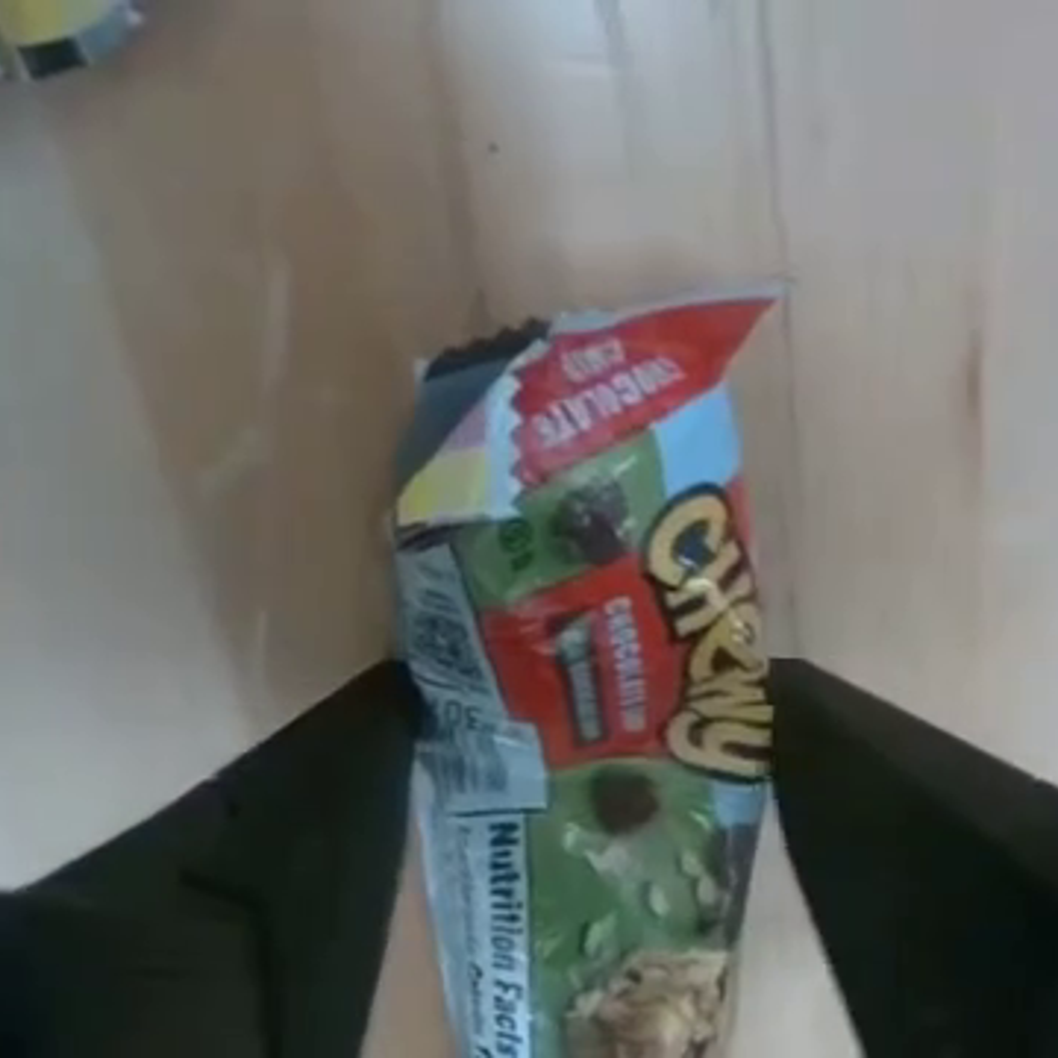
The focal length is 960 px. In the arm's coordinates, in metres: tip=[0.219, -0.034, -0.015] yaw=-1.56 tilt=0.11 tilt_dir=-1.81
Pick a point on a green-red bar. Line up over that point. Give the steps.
Green-red bar: pixel (583, 768)
Going straight down, the gripper lands at: (593, 697)
Offset right in the picture ≈ -0.004 m
Offset up in the picture ≈ 0.001 m
Picture right, in the arm's axes = (cos(yaw), sin(yaw)) = (cos(-1.56), sin(-1.56)) = (0.011, -1.000)
Picture up, in the arm's axes = (-sin(yaw), cos(yaw)) = (1.000, 0.011)
Move = offset right * picture right + offset up * picture up = -0.004 * (0.011, -1.000) + 0.001 * (1.000, 0.011) = (0.001, 0.004) m
Target = tip + move = (0.219, -0.034) + (0.001, 0.004) = (0.220, -0.030) m
Length of the move = sqrt(0.001^2 + 0.004^2) = 0.004 m
Lined up before the move (within 0.02 m)? 0.004 < 0.02, so yes
